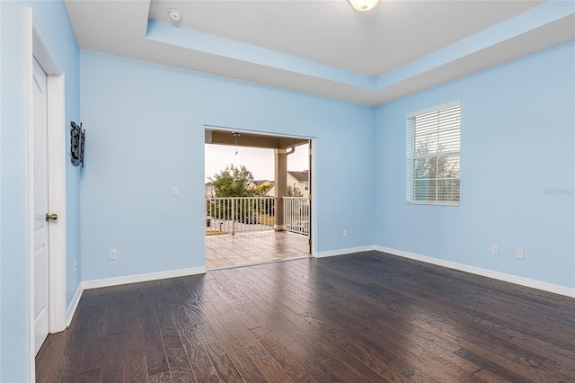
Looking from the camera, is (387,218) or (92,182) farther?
(387,218)

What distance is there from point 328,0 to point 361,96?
2305mm

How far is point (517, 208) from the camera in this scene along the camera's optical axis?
3482mm

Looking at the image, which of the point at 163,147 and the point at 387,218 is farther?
the point at 387,218

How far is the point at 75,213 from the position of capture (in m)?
2.90

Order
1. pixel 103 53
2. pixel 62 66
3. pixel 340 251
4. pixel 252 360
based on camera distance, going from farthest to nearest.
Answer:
pixel 340 251, pixel 103 53, pixel 62 66, pixel 252 360

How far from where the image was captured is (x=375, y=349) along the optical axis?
2062 mm

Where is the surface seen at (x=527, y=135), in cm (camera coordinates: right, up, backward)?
(275, 64, -340)

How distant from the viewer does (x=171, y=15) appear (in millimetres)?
2912

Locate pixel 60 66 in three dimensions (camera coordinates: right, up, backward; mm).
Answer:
(-1734, 958, -2273)

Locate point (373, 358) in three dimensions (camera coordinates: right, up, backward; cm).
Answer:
(56, -109, -195)

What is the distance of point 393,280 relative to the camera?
11.8ft

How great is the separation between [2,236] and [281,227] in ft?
23.3

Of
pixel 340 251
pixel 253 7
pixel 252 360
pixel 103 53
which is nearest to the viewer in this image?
pixel 252 360

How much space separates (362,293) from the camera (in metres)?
3.17

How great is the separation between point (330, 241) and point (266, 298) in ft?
7.02

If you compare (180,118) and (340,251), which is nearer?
(180,118)

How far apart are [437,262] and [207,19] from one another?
430 cm

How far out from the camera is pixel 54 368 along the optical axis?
1838 mm

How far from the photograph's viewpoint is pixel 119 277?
11.2 ft

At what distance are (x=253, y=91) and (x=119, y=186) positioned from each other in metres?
2.16

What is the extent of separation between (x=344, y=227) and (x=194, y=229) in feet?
8.25

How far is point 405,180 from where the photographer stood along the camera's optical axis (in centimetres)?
486
